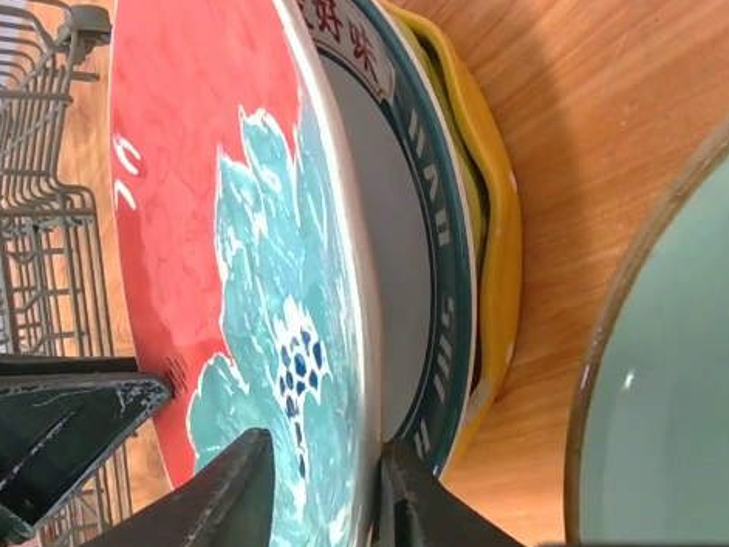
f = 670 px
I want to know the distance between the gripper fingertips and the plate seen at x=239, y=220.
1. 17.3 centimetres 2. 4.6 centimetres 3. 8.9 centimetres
3
